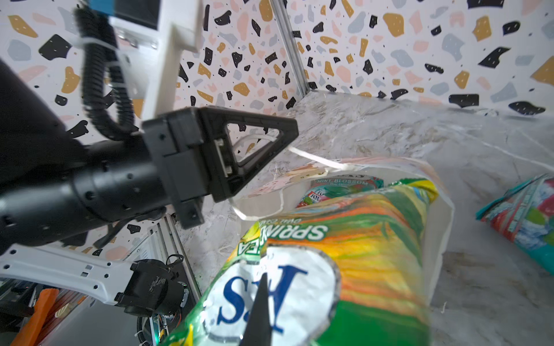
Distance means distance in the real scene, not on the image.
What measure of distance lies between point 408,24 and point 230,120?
1.813 feet

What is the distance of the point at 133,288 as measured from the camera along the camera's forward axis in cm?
35.5

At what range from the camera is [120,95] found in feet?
0.422

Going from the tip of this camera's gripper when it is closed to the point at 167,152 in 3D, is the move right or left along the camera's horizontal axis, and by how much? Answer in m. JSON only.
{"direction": "left", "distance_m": 0.057}

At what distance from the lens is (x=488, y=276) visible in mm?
277

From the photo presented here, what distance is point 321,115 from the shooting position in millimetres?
678

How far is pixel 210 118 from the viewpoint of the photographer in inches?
5.15

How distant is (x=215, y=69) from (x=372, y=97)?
526mm

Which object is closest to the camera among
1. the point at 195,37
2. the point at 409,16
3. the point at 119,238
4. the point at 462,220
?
the point at 195,37

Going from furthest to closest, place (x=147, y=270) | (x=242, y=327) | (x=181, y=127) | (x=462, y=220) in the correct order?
(x=147, y=270)
(x=462, y=220)
(x=181, y=127)
(x=242, y=327)

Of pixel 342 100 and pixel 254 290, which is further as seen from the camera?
pixel 342 100

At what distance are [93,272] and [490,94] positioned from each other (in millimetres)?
856

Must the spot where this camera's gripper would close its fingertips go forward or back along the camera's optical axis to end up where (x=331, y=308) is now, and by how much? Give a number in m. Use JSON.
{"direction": "back", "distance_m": 0.026}

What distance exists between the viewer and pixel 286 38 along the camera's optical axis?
0.721 metres

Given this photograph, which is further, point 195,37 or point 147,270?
point 147,270

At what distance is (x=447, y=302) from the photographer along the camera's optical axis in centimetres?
27.9

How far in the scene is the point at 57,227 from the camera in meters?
0.121

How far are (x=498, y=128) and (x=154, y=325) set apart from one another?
0.850 metres

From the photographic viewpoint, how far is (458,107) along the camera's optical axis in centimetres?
48.7

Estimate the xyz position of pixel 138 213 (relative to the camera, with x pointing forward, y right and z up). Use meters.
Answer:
(0.137, -0.095, -0.028)

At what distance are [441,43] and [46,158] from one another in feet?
2.155

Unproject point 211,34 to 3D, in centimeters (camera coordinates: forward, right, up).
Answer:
(59.8, -18.8, 39.7)

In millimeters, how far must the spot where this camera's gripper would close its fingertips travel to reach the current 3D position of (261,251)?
14

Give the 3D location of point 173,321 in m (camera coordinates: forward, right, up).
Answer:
(0.428, -0.218, -0.310)

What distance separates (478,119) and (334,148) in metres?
0.311

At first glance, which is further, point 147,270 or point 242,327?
point 147,270

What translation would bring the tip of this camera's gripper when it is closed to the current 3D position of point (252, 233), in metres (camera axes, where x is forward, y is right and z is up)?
(0.025, -0.012, 0.015)
